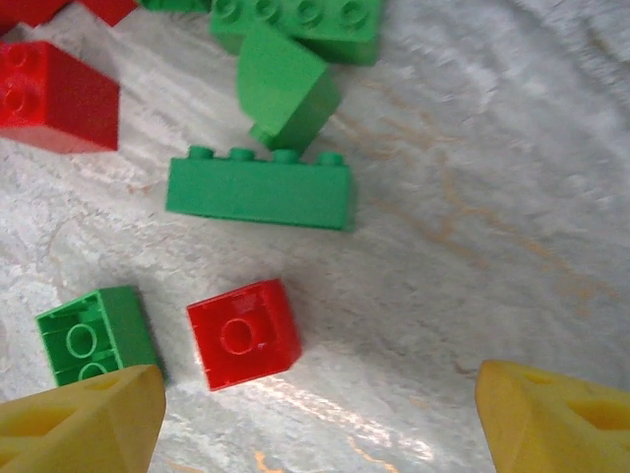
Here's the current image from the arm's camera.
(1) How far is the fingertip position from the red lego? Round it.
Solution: It measures 5 cm.
